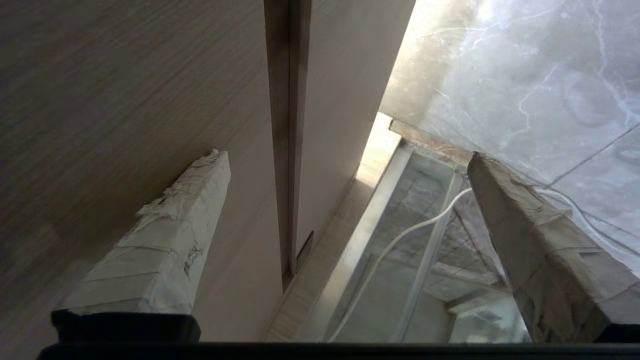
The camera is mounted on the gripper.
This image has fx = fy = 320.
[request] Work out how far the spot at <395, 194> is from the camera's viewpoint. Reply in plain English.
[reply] Approximately 0.724 m.
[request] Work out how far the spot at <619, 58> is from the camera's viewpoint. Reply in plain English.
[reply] Approximately 0.434 m.
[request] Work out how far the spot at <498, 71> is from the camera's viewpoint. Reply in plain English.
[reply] Approximately 0.532 m.
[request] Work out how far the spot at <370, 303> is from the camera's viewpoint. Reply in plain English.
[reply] Approximately 0.650 m.
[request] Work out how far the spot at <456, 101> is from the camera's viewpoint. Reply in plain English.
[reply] Approximately 0.616 m.
